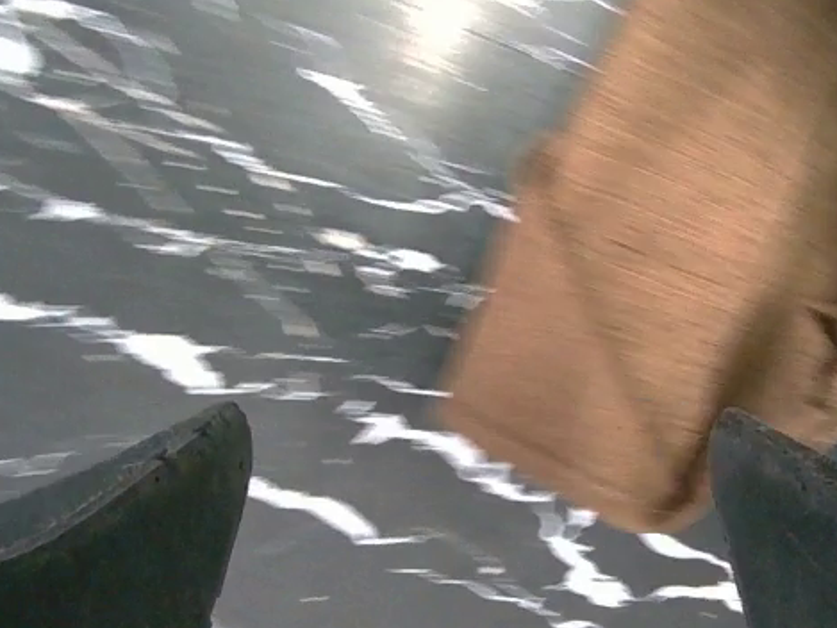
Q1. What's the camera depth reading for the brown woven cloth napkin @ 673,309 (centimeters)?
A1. 21.9cm

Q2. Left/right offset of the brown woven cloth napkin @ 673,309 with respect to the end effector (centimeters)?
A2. Right by 5.5cm

